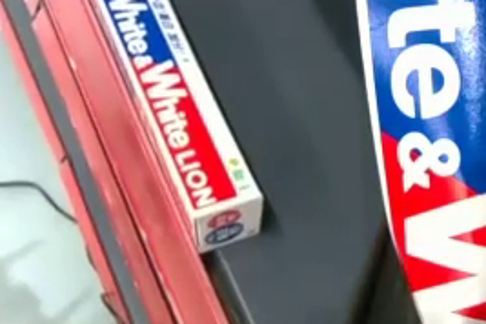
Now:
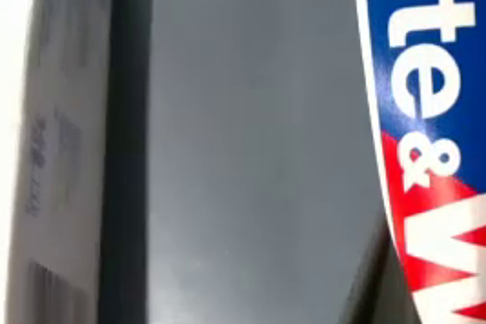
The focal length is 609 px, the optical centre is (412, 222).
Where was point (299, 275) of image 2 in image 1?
[339, 175]
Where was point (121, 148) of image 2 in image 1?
hidden
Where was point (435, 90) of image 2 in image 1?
moved
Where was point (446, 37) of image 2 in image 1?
moved
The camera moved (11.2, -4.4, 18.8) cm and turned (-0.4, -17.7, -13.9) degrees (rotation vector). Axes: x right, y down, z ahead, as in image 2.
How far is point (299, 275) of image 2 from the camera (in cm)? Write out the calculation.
Same point in image 1: (339, 175)
Lens distortion: small
With the camera's turn undone = (339, 175) rotated by (0.4, 17.7, 13.9) degrees = (541, 177)
Parallax in x = 541 - 299 = 242 px
Pixels from centre = 541 - 412 = 129 px
Depth = (focal length · move right - pixels from centre · move ahead) / parallax = (609 · 11.2 - 129 · 18.8) / 242 = (6820.8 - 2425.2) / 242 = 4395.6 / 242 = 18.2 cm
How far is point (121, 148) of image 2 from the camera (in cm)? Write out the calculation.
Same point in image 1: hidden, so can't triangulate
Depth ≈ 19.7 cm
